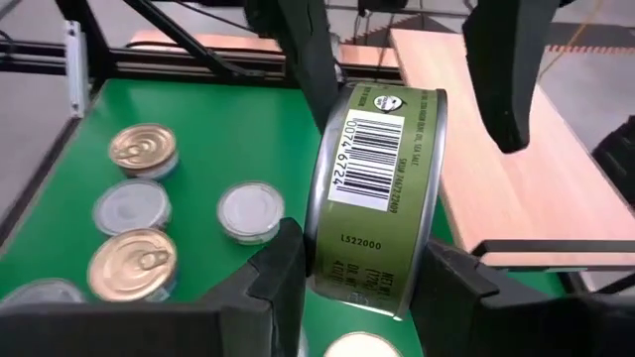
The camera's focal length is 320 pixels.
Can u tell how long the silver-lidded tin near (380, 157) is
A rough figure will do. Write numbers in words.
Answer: seven centimetres
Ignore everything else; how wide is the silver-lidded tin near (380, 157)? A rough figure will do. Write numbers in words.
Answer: three centimetres
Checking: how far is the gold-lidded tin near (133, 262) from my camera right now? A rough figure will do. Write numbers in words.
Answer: thirty-five centimetres
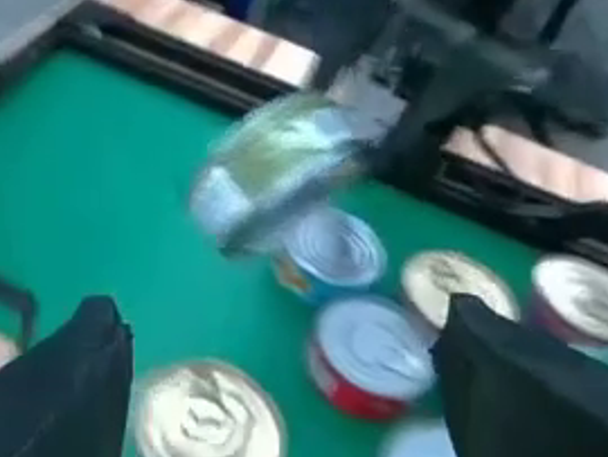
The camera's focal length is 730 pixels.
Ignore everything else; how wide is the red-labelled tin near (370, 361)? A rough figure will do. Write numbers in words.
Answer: nine centimetres
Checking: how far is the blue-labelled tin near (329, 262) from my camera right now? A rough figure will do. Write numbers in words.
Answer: fifty-five centimetres
